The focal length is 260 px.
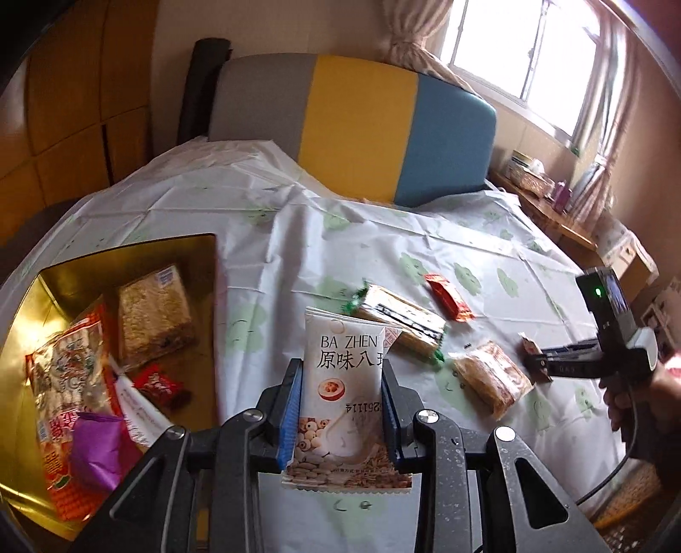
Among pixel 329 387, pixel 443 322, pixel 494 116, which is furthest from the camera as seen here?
pixel 494 116

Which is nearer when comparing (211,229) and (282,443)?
(282,443)

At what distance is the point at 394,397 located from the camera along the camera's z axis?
0.09 metres

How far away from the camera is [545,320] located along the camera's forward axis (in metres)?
0.34

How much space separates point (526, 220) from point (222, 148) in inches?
39.78

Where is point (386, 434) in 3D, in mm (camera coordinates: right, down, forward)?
(17, 50, 85)

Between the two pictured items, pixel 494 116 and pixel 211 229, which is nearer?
pixel 211 229

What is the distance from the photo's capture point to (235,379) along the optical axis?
0.20 m

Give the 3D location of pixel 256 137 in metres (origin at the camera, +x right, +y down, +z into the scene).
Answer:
(-0.298, -0.582, 0.792)

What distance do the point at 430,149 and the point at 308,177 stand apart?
0.47 meters

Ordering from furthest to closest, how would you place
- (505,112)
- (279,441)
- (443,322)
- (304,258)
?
(505,112) → (304,258) → (443,322) → (279,441)

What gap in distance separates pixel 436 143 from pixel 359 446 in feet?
3.35

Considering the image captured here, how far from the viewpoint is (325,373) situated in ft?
0.34

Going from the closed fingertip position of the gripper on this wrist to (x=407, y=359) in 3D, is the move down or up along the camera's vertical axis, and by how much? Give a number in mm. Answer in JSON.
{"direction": "down", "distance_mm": 24}

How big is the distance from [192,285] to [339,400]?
227 millimetres

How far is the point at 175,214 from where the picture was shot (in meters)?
0.34

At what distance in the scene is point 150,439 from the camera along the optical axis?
122 millimetres

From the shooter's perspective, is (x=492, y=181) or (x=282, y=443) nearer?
(x=282, y=443)

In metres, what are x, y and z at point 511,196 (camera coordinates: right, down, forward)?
(0.680, -0.396, 0.805)

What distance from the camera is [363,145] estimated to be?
0.82 meters

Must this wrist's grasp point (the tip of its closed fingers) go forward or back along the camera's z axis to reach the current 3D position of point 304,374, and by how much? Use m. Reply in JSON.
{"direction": "back", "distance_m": 0.025}

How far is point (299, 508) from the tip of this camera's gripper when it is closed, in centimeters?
11.2

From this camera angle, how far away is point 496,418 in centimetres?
19.4

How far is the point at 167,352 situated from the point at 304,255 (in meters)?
0.19

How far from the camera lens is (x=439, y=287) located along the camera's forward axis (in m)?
0.31

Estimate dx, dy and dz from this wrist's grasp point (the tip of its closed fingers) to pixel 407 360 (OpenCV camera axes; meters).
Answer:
(0.066, 0.025, 0.108)

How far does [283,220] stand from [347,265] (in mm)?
113
